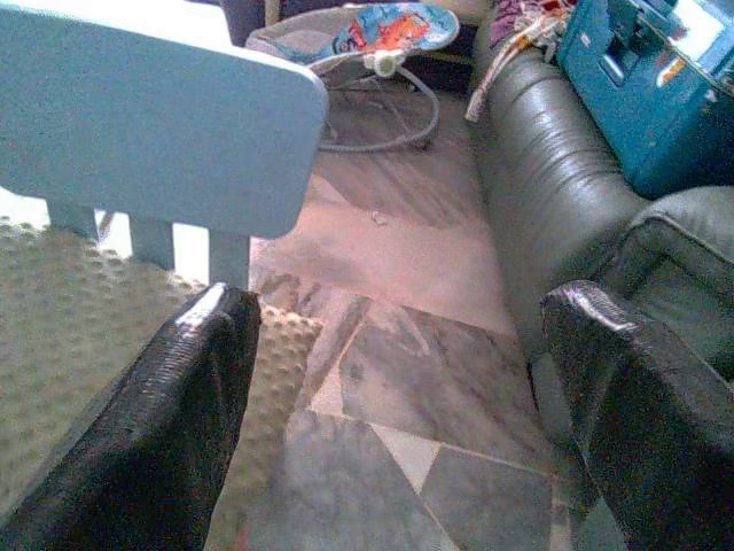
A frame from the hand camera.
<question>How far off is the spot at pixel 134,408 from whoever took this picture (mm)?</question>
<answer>It's about 60 millimetres away.</answer>
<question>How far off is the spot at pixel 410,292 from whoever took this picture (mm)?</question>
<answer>It's about 1116 millimetres away.</answer>
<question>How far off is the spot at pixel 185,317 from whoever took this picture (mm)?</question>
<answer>It's about 80 millimetres away.</answer>
